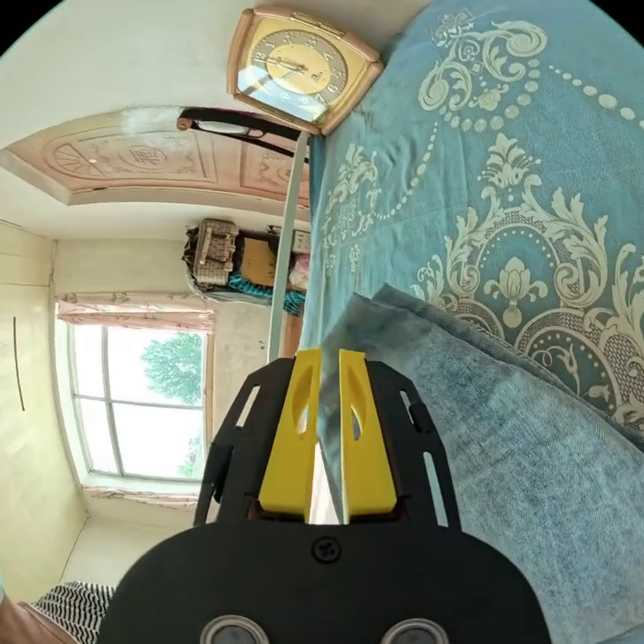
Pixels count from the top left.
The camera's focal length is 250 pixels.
1. From where this photo was taken, how far away is the spot at pixel 149,352? Roughly is fine. Spell it out.
two hundred fifty-seven centimetres
2. From where this photo was taken, how far away is the spot at pixel 247,254? Roughly is fine. Spell it out.
two hundred two centimetres
3. From where this photo was taken, how far away is the spot at pixel 443,229? Roughly is fine. Spell it out.
twenty-five centimetres
